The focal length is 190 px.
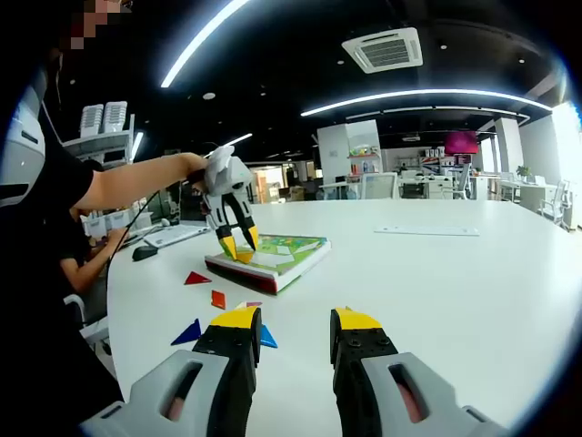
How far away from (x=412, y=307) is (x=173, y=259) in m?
0.57

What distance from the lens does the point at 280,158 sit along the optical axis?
203.61 inches

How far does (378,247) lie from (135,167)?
527mm

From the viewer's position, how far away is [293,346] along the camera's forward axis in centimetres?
16.8

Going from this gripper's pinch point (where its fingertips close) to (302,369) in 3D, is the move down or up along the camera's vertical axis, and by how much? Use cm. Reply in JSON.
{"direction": "down", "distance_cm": 7.9}

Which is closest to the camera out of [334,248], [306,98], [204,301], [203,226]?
[204,301]

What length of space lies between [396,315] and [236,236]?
56.8 cm

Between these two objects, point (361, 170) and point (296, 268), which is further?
point (361, 170)

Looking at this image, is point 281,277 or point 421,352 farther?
point 281,277

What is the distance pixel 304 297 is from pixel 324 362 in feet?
0.39

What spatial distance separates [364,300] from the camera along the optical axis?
225mm

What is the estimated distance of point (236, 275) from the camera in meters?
0.34

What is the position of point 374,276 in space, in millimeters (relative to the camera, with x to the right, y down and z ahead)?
(127, 89, 280)

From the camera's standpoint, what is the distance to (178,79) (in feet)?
6.33

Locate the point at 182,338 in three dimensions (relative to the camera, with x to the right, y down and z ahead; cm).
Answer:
(-13.9, 14.6, 17.6)

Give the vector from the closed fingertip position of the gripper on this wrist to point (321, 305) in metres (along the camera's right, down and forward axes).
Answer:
(0.024, 0.055, 0.104)

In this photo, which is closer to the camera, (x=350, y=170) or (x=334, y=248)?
(x=334, y=248)

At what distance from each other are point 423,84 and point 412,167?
2.71 meters

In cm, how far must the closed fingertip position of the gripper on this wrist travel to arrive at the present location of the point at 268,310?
13.2

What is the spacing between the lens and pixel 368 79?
252.5 cm

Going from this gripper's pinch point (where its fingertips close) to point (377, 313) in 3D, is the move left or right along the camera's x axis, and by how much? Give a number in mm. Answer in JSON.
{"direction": "right", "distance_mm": 88}

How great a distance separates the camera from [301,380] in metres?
0.12

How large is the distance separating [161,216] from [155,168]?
17.615ft

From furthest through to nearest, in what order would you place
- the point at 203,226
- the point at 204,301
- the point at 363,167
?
the point at 363,167, the point at 203,226, the point at 204,301

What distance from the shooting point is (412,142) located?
4553 millimetres

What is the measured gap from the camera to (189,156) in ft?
1.15

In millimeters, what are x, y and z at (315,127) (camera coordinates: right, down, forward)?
(579, -2622, 4936)
